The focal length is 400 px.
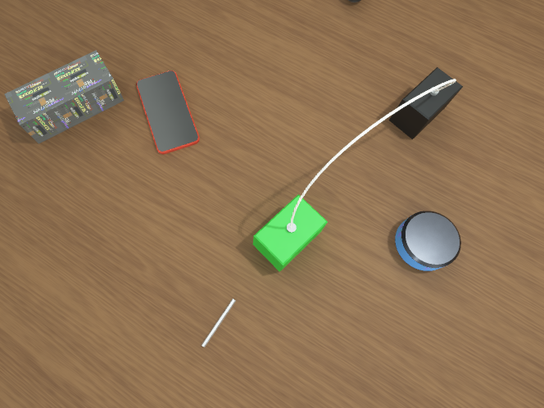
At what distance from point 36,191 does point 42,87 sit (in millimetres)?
165

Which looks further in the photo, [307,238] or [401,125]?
[401,125]

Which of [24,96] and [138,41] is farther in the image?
[138,41]

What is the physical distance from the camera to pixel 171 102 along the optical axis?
0.681 metres

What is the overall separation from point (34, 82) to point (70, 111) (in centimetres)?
6.9

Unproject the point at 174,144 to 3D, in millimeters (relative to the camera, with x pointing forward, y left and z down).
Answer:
(655, 160, -98)

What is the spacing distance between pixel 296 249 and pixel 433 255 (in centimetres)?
19.9

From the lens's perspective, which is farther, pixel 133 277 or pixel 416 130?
pixel 416 130

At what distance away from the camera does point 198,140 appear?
66.4 centimetres

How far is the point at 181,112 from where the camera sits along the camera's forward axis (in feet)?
2.216

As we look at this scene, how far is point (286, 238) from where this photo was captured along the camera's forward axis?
1.856 ft

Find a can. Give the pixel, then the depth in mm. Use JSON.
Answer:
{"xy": [428, 241], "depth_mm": 602}

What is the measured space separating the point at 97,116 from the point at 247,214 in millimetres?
311

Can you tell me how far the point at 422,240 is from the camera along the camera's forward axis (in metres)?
0.602

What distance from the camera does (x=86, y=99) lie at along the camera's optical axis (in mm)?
629

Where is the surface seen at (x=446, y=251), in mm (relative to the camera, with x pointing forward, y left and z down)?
(599, -248, 67)

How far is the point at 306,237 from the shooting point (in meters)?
0.568

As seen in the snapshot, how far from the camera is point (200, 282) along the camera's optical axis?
59.4 centimetres

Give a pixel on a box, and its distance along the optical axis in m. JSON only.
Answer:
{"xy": [64, 97], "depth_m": 0.609}

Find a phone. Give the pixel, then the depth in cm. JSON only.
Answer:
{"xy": [167, 112], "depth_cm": 67.4}
